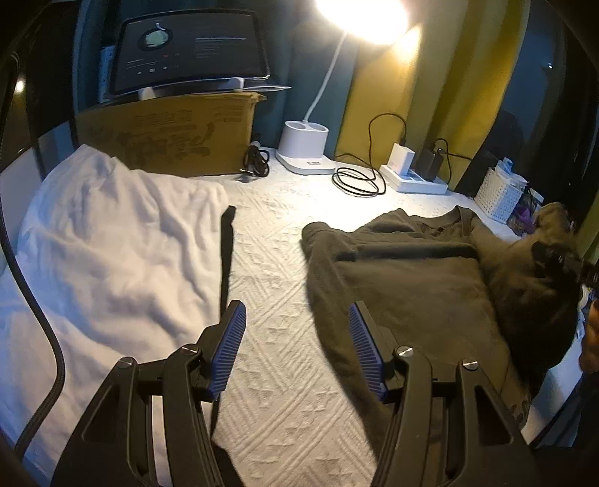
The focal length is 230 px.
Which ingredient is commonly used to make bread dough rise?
Yeast
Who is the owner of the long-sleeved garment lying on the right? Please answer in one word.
Unknown
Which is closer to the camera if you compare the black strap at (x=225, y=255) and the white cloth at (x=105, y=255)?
The white cloth
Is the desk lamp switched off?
No, the desk lamp is switched on.
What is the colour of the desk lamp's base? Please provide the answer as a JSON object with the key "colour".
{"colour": "white"}
